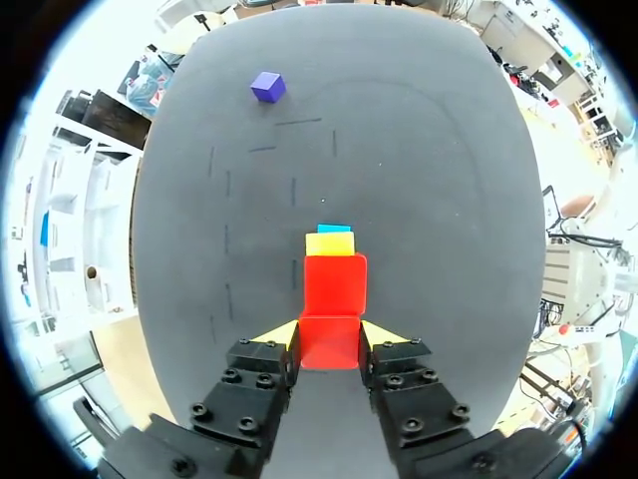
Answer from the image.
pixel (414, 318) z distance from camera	212 millimeters.
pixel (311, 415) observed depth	219 millimeters.
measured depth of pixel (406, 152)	213 millimeters.
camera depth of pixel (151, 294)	237 millimeters.
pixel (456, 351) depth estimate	207 millimeters.
